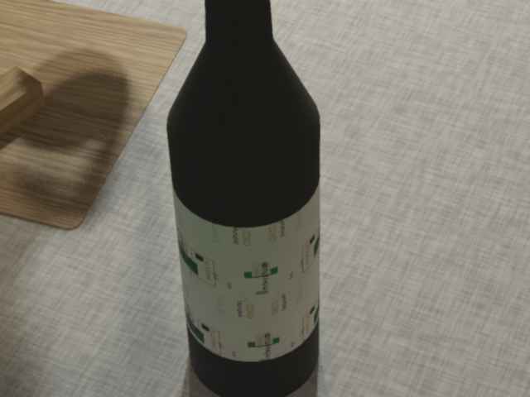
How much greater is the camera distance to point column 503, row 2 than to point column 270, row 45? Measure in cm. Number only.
39
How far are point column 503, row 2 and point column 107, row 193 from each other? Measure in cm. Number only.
33
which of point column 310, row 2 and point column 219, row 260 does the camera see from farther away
point column 310, row 2
